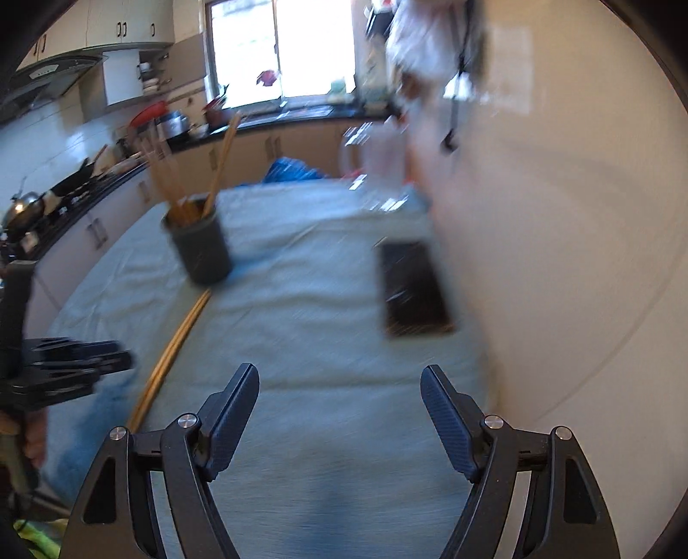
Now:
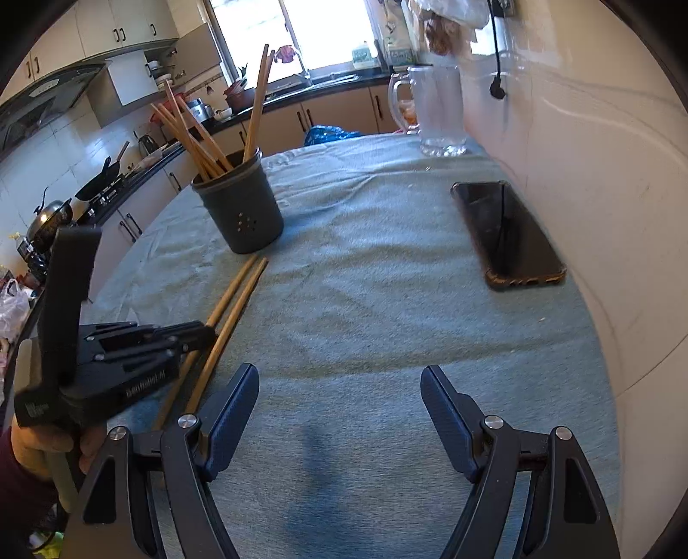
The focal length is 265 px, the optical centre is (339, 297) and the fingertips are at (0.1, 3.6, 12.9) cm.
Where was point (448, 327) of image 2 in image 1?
[345, 362]
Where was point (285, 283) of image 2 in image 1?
[229, 316]
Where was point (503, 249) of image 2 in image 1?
[403, 304]
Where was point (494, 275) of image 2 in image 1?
[391, 325]
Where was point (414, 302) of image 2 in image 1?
[324, 340]
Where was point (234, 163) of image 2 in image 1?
[196, 211]
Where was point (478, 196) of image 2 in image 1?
[393, 257]
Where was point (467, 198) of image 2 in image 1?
[386, 255]
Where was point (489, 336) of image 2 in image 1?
[376, 372]
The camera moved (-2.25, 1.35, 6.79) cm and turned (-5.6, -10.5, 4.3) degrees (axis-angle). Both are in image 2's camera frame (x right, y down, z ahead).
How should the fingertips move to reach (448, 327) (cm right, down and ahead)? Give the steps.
Same point in image 1: (345, 362)
Lens distortion: too large to triangulate
Depth by eye ≈ 17.4 cm
Right of the camera ≈ 7.7 cm
Down from the camera ≈ 2.1 cm
Offset = (right, down, depth) - fingertips = (7.7, 2.1, 17.4) - (0.1, 3.6, 12.9) = (7.6, -1.5, 4.5) cm
If I closed now, would that point be between the fingertips? no
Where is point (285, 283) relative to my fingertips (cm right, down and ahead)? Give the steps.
Same point in image 1: (229, 316)
Lens distortion: too large to triangulate
Depth by eye ≈ 24.1 cm
Right of the camera = (x - centre x) * depth / focal length = (285 - 339) * 24.1 / 265 = -4.9 cm
Down from the camera = (y - centre y) * depth / focal length = (283 - 297) * 24.1 / 265 = -1.3 cm
Offset = (right, down, depth) - fingertips = (-4.9, -1.3, 24.1) - (0.1, 3.6, 12.9) = (-5.0, -4.9, 11.2) cm
If I closed now, would that point be between the fingertips? no
